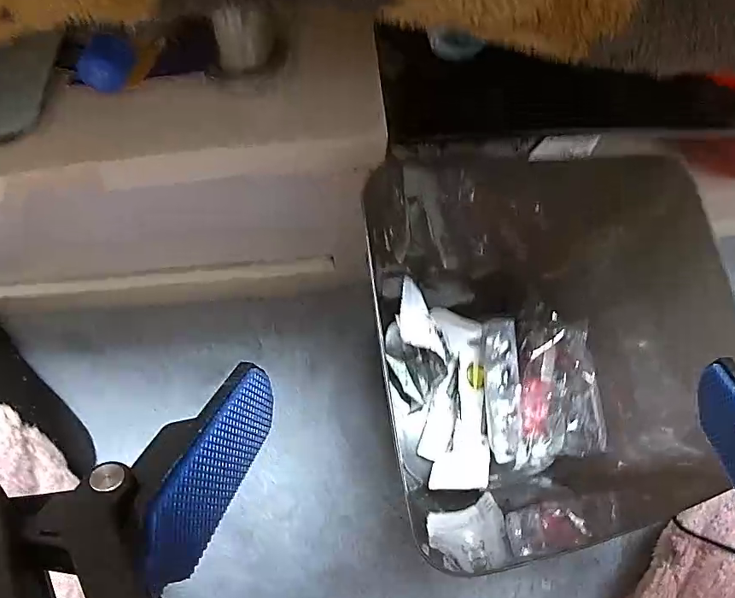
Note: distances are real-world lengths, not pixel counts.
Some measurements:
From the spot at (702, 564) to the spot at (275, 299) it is 0.425 meters.
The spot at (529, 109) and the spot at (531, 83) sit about 0.021 meters from each other.
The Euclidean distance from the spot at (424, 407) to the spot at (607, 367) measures 0.141 meters.
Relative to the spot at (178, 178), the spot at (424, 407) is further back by 0.117 meters.
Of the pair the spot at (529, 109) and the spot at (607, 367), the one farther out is the spot at (607, 367).
